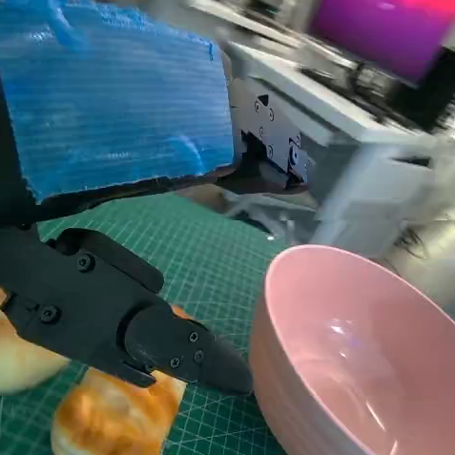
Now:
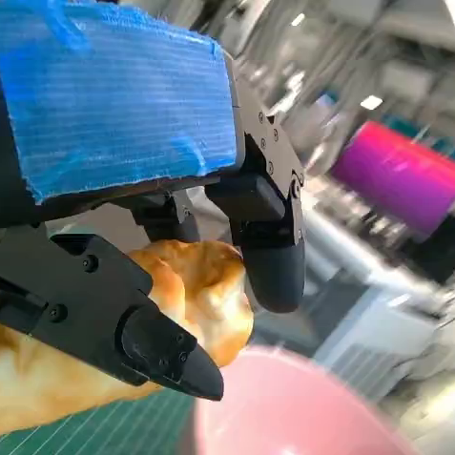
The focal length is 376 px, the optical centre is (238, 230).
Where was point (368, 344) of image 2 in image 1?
[366, 198]
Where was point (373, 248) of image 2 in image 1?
[360, 107]
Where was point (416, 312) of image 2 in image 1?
[409, 160]
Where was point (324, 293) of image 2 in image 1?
[320, 159]
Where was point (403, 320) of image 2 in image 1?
[397, 170]
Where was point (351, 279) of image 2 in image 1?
[344, 139]
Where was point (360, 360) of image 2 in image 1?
[360, 214]
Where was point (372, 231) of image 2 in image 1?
[358, 87]
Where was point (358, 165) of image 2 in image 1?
[336, 13]
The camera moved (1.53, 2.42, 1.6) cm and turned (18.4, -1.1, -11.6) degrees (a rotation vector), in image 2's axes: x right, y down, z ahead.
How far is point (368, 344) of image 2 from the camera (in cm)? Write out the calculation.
Same point in image 1: (366, 198)
Lens distortion: small
Corrected for the turn = (366, 198) rotated by (-18.4, 1.1, 11.6) degrees = (370, 349)
Shift in y = 349 - 344 = 5 px, too small to triangulate
Depth ≈ 153.4 cm
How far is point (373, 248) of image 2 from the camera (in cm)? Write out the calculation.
Same point in image 1: (360, 107)
Lens distortion: small
Corrected for the turn = (360, 107) rotated by (-18.4, 1.1, 11.6) degrees = (373, 257)
Shift in y = 257 - 248 = 9 px, too small to triangulate
Depth ≈ 165.9 cm
